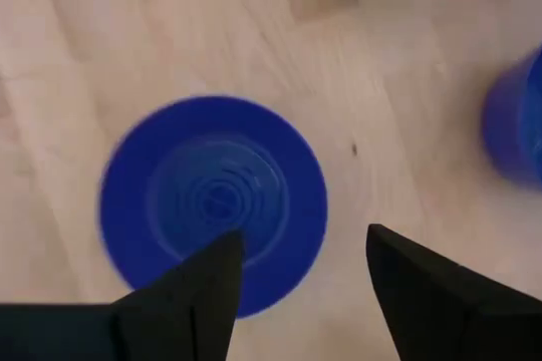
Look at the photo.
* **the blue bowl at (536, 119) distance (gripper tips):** 0.226 m
